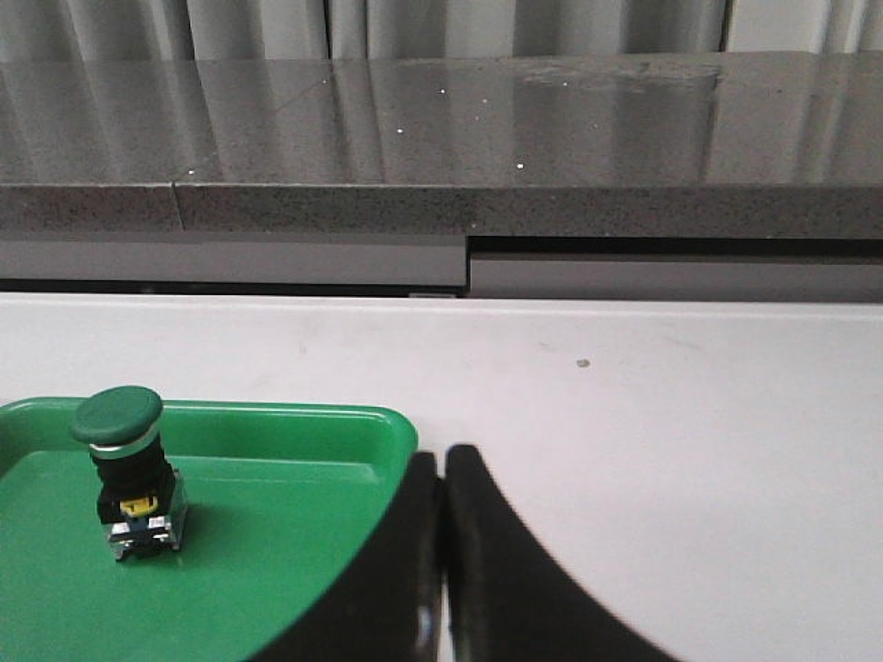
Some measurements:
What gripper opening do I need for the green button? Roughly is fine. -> 0.04 m
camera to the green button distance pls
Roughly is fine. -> 0.30 m
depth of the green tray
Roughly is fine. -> 0.37 m
